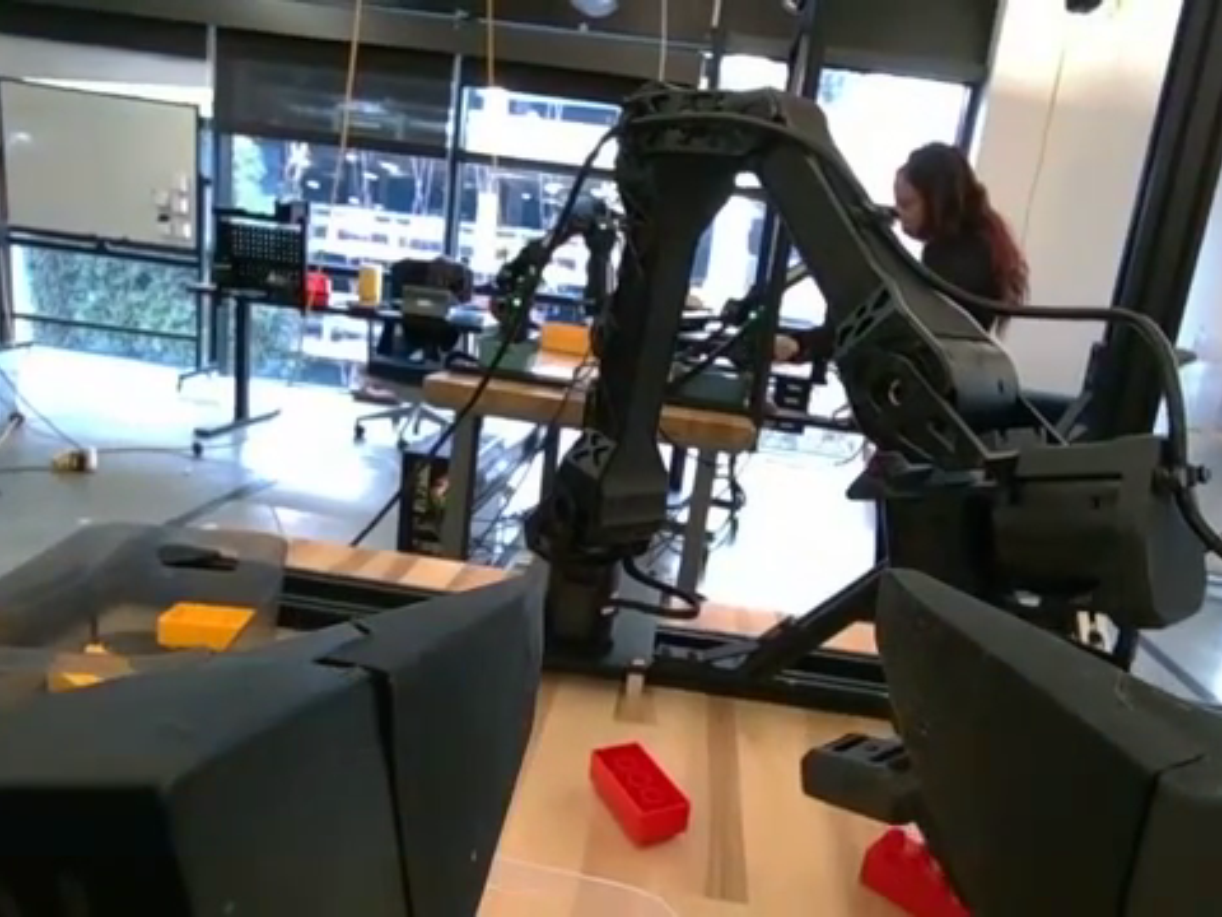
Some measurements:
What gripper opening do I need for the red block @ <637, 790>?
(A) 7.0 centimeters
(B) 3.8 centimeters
B
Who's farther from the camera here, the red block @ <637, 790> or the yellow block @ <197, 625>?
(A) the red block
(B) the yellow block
B
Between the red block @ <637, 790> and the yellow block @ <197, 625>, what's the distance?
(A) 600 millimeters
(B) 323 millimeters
B
